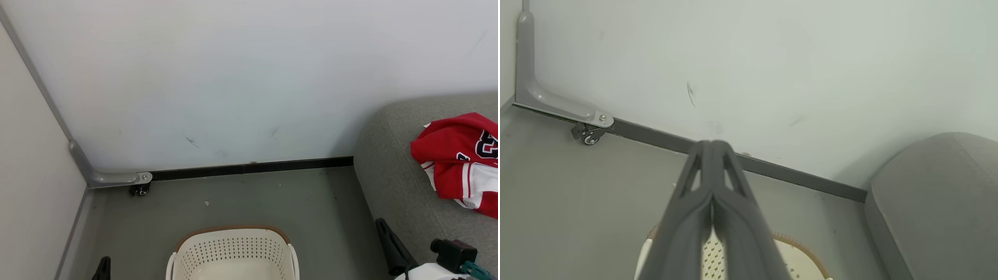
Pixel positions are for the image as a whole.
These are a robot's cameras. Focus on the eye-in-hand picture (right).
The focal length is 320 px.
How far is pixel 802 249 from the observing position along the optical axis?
0.531 m

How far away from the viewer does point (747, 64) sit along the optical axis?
0.643m

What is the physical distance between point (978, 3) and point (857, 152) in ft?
1.314

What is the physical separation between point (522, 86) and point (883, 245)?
0.835 meters

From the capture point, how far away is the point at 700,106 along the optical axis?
2.308 ft

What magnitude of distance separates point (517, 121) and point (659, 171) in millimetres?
325

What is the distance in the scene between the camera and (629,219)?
0.600 meters

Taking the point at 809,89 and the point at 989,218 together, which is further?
the point at 809,89

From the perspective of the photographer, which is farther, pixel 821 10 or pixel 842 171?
pixel 842 171

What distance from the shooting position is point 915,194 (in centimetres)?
70.0

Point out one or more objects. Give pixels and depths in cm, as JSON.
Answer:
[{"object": "seat", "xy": [949, 230], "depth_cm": 61.1}]

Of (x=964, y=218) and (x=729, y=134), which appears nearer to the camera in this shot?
(x=964, y=218)

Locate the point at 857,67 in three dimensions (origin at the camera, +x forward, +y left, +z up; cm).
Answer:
(66.4, -22.2, 14.8)

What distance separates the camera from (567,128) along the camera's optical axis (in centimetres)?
68.0

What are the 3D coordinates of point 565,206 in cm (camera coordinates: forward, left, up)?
(55.9, 33.3, -12.4)

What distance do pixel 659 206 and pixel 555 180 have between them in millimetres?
207

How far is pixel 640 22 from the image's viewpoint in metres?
0.567

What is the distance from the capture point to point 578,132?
64.0 cm
